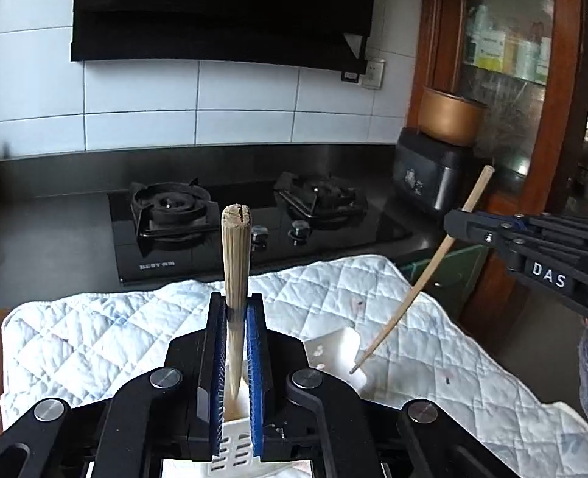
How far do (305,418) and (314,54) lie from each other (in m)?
1.138

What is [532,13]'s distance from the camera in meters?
0.896

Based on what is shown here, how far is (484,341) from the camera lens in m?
1.237

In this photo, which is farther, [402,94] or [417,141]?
[402,94]

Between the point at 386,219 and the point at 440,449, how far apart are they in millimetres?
1041

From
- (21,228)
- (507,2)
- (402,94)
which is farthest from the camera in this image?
(402,94)

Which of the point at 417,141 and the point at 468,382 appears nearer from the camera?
the point at 468,382

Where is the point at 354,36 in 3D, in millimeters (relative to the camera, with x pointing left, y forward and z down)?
(-217, 1090, -648)

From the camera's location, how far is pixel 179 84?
3.159 ft

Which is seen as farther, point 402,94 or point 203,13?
point 402,94

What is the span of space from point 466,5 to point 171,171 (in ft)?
3.966

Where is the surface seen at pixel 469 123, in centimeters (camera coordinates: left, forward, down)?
(-52.9, 98.8, -32.3)

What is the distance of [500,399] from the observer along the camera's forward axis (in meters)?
0.483

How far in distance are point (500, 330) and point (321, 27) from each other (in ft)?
4.069

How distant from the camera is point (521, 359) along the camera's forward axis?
5.086 feet

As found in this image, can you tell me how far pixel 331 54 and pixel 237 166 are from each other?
46.5 cm

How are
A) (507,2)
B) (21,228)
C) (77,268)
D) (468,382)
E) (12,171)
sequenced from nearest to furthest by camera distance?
(468,382), (77,268), (21,228), (12,171), (507,2)

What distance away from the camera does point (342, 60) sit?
3.594ft

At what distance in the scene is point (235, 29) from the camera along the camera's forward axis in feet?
2.948

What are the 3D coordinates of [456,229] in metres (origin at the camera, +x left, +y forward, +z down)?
(-0.109, 0.235, -0.005)

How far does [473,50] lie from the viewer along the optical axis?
1.143m

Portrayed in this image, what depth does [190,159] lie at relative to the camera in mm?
1064

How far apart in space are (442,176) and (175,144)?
2.605 feet
